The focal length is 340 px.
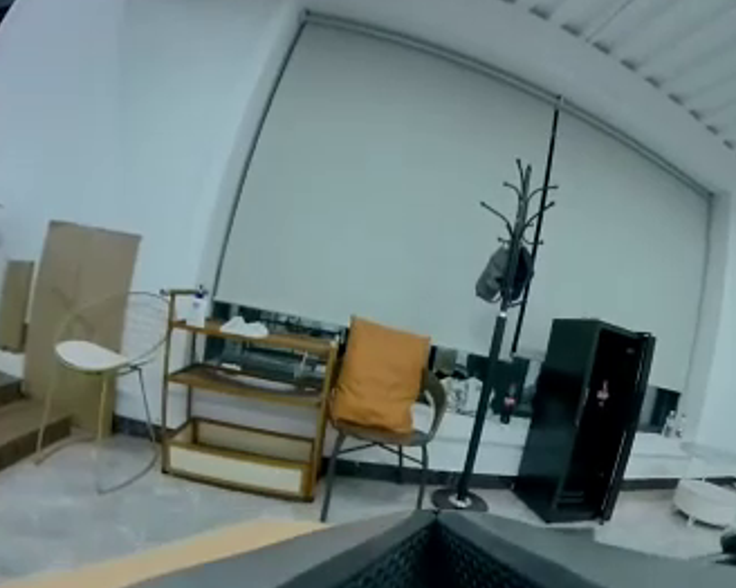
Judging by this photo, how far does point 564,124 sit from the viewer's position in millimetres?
2044

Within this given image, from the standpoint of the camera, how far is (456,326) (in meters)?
1.895

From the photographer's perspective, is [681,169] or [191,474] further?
[681,169]

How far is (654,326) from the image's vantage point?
78.37 inches

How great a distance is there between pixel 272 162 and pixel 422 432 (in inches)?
64.02

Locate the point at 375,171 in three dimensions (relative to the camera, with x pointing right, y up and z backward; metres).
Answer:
(0.033, 0.696, -1.924)

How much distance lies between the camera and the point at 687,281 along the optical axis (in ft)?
6.694

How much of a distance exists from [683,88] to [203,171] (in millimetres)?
3131

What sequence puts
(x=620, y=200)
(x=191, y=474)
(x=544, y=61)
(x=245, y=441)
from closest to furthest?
(x=191, y=474)
(x=245, y=441)
(x=544, y=61)
(x=620, y=200)

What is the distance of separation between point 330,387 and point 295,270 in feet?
2.415

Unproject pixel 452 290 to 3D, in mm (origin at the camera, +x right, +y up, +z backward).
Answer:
(477, 26, -1907)

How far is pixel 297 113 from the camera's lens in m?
1.920

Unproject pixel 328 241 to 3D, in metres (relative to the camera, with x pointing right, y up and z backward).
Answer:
(-0.215, 0.287, -1.882)

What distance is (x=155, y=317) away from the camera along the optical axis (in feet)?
5.270

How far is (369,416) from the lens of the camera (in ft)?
4.479

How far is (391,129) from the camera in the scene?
1.948 meters

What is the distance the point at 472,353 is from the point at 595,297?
985mm

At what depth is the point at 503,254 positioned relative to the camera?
5.181 ft

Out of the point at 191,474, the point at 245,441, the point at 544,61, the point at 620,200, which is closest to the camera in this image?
the point at 191,474

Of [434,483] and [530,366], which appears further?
[530,366]

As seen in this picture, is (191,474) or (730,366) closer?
(191,474)

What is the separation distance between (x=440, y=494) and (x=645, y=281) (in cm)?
210.1

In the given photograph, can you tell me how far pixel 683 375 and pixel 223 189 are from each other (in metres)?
3.501
